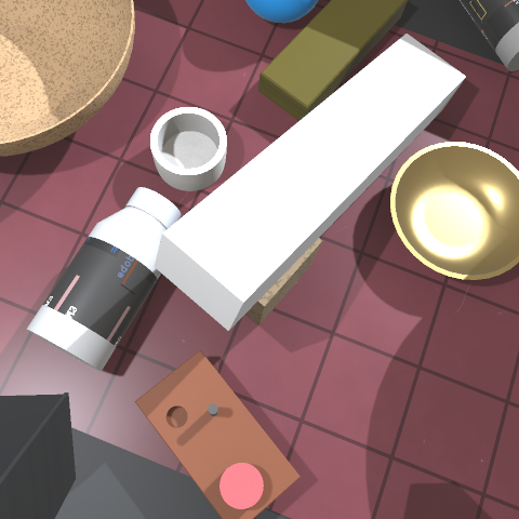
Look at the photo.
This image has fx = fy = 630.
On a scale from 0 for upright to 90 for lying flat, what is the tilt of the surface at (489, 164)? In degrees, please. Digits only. 32
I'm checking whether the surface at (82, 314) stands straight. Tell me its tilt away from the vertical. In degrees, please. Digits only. 79
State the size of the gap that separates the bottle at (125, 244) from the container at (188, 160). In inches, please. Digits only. 0.8
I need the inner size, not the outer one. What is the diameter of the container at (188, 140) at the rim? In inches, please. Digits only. 1.5
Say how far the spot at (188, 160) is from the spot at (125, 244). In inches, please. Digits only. 3.5
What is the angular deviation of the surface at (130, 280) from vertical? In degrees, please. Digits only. 49
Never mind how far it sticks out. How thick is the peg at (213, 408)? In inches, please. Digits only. 0.2
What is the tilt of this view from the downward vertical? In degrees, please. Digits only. 18
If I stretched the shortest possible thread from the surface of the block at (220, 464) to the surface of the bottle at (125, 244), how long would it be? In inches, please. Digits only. 1.0
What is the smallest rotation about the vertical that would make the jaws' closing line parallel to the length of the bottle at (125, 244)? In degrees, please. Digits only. 61
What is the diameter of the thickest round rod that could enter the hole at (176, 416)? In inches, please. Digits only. 0.4
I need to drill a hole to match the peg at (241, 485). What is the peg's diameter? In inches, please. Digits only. 0.9
